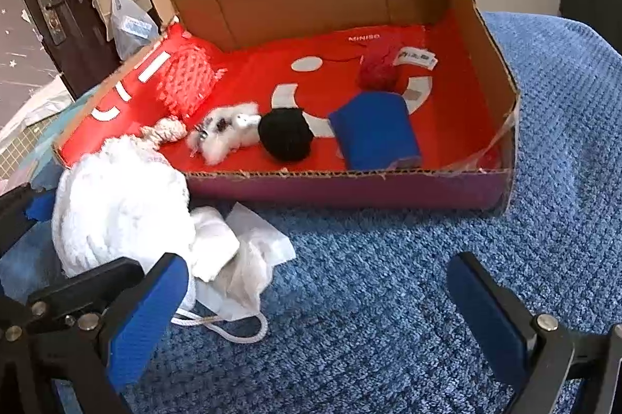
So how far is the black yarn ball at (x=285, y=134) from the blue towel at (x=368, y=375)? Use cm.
13.8
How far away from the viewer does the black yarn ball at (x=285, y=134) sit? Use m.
0.189
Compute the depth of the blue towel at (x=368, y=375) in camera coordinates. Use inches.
4.2
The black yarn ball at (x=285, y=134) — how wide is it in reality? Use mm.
32
